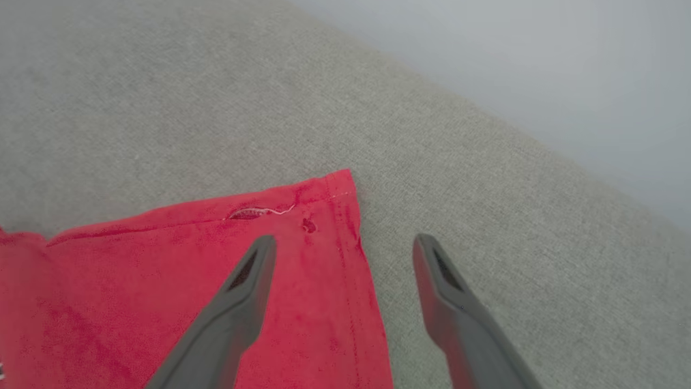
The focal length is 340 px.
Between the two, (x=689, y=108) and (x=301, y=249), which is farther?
(x=689, y=108)

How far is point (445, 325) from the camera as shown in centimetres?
8.2

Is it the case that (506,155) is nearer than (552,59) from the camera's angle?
Yes

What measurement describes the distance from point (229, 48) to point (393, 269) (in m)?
0.23

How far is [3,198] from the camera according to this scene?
220 millimetres

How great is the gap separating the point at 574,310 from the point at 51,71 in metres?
0.43

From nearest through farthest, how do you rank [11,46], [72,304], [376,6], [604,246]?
[72,304] → [604,246] → [11,46] → [376,6]

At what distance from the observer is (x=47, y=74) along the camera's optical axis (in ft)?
0.88

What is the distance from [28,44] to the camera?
11.29 inches

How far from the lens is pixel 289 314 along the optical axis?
0.19 metres

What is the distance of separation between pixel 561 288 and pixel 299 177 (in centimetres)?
18.3

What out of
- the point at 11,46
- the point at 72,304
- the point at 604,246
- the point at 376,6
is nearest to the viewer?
the point at 72,304

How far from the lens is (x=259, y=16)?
1.031 feet

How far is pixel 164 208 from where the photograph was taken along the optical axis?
0.21m

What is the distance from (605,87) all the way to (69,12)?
20.78 inches

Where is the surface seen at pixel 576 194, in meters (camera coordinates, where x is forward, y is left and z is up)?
(0.254, -0.172, 0.000)

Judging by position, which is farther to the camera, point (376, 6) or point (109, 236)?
point (376, 6)

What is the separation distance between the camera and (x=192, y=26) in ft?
0.99

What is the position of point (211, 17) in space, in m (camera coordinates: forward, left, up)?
(0.310, 0.127, 0.168)

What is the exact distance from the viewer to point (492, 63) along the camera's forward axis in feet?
1.22

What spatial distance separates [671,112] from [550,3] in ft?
0.50

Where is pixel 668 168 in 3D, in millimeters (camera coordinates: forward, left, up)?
(344, -331, 27)

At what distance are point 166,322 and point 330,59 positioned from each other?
23.6 cm
